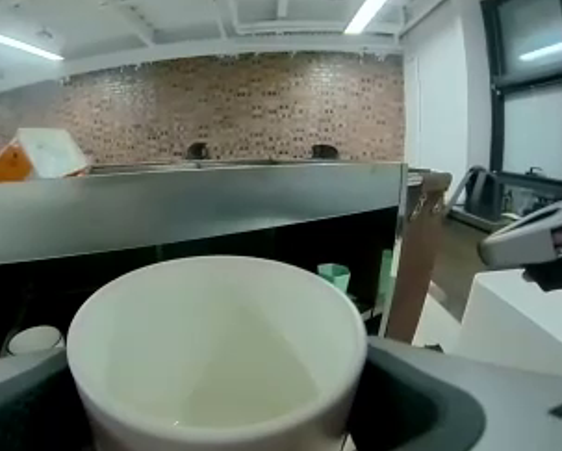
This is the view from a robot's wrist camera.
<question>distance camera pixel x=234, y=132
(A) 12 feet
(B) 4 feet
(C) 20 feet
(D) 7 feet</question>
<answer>(A)</answer>
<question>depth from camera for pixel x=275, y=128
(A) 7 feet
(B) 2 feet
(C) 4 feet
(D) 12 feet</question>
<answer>(D)</answer>
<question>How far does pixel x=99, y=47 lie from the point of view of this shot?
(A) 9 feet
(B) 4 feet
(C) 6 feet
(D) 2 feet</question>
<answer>(A)</answer>
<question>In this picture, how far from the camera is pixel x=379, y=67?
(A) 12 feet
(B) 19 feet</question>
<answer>(A)</answer>
